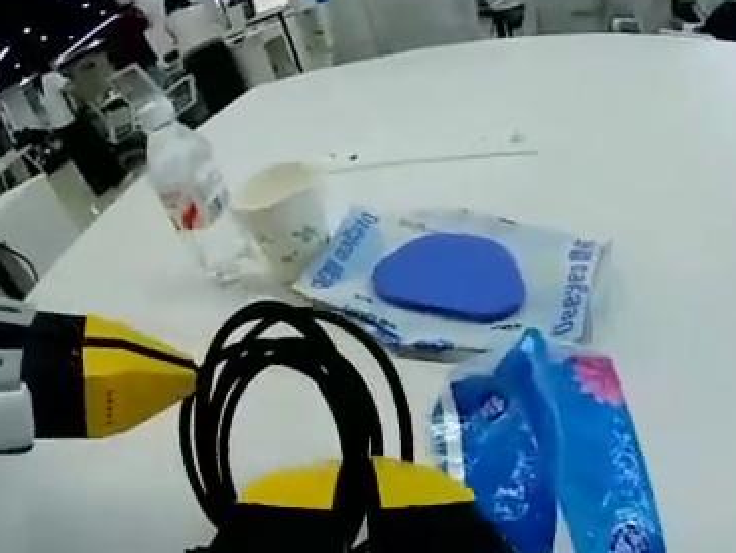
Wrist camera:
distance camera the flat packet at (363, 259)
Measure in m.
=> 0.352 m.
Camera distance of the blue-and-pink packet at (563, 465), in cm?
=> 16.8 cm.
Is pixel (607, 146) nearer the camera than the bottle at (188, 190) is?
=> No.
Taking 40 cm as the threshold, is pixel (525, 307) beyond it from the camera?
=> No.
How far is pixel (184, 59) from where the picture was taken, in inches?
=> 118.0 in.
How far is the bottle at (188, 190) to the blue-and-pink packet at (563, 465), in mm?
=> 343 mm.
